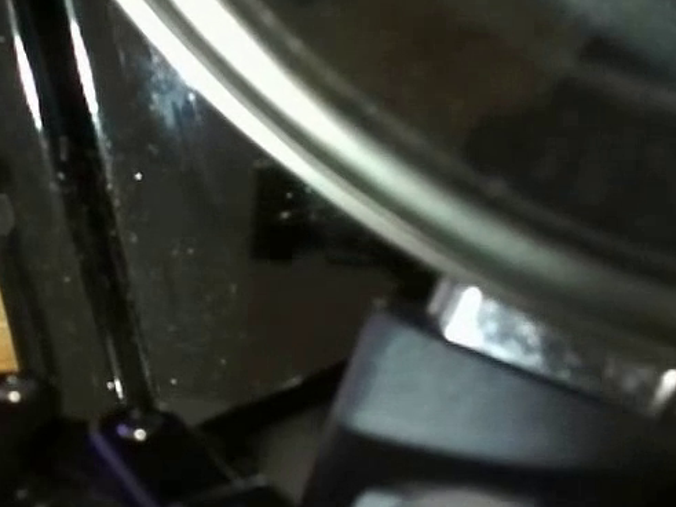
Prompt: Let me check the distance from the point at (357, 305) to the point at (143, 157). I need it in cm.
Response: 5.2

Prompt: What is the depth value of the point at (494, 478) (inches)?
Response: 4.8

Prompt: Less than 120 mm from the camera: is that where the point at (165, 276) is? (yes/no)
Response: no

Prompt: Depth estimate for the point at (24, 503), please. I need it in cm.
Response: 10.4

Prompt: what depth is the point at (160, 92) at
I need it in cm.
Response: 19.6

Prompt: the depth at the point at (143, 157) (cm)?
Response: 20.0

